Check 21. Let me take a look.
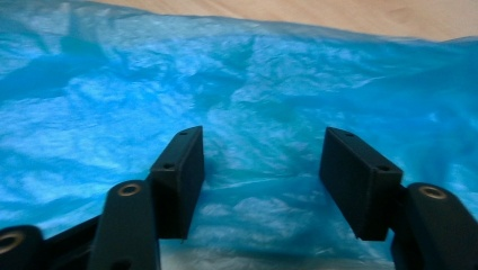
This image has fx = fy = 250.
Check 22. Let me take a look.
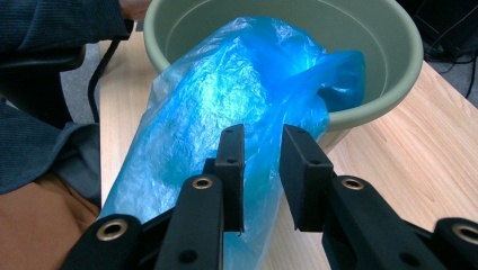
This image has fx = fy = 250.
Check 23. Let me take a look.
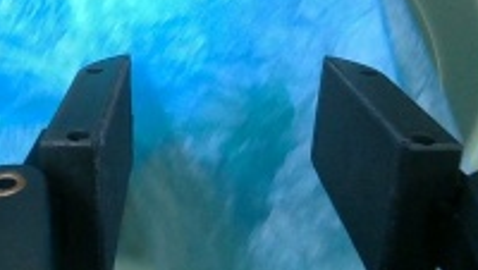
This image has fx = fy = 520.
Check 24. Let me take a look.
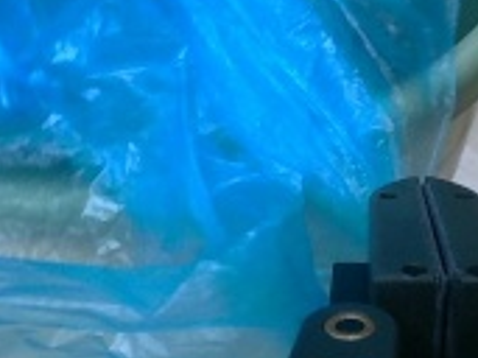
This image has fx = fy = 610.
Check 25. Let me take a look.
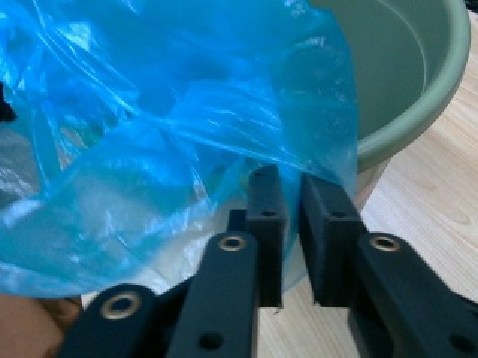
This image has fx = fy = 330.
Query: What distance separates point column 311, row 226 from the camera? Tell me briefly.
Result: Somewhere near 83 millimeters.
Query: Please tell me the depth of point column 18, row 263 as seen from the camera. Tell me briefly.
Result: Roughly 133 millimeters from the viewpoint.
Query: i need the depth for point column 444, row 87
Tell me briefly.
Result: It's roughly 126 millimeters from the lens.
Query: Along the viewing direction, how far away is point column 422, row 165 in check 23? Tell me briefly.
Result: Around 75 millimeters.
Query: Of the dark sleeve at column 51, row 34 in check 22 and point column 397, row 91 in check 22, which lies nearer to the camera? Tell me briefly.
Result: Point column 397, row 91 in check 22.
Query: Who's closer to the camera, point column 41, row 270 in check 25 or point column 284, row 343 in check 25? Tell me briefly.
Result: Going with point column 41, row 270 in check 25.
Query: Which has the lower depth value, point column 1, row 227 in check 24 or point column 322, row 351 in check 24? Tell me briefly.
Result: Point column 322, row 351 in check 24 is the nearer one.
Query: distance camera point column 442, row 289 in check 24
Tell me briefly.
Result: About 76 millimeters from the camera.
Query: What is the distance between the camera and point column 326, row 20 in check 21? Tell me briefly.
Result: I'd estimate 144 millimeters.
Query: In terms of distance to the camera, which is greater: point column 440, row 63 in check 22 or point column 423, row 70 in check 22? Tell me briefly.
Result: Point column 440, row 63 in check 22 sits farther back.
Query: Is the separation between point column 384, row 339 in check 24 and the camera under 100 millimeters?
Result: yes
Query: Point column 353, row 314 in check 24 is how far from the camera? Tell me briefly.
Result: About 73 millimeters from the camera.
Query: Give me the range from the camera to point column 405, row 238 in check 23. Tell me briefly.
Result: 80 millimeters or so.
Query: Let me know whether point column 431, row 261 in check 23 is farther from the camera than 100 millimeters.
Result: no
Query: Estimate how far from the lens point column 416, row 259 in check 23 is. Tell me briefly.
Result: Roughly 82 millimeters.
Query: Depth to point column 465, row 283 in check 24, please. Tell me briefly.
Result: About 73 millimeters from the camera.
